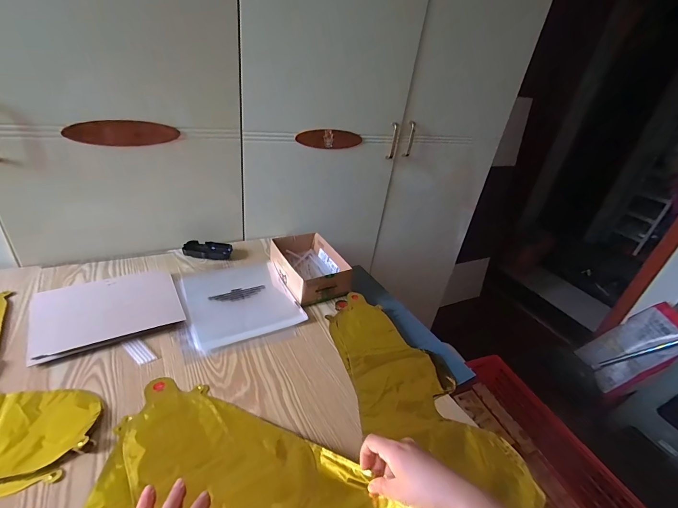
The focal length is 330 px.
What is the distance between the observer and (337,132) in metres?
0.895

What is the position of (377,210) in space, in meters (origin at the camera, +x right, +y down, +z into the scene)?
(0.132, -0.150, 1.116)

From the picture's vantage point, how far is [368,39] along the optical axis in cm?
84.3

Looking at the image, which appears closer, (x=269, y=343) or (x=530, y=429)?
(x=269, y=343)

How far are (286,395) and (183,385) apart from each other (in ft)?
0.522

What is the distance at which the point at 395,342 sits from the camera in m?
0.642

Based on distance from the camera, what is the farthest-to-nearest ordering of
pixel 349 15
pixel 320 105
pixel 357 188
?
1. pixel 357 188
2. pixel 320 105
3. pixel 349 15

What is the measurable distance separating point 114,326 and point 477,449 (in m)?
0.626

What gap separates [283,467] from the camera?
16.32 inches

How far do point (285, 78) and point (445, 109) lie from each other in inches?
30.15

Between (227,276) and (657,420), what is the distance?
2.049 m

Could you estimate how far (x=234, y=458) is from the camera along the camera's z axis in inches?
16.57

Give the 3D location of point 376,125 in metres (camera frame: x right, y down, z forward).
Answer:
(0.110, -0.382, 0.968)

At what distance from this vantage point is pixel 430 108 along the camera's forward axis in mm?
1384

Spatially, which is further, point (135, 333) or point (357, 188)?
point (357, 188)

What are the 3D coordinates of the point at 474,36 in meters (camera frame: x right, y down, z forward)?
(0.461, -0.737, 1.106)

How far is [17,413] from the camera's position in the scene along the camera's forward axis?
0.431 metres

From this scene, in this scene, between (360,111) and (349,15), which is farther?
(360,111)

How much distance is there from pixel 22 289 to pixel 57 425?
0.354 metres

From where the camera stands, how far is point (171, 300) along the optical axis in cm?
64.4

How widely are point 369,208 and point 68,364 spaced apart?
0.867m

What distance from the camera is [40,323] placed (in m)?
0.554

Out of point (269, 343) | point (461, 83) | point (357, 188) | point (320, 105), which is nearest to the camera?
point (269, 343)
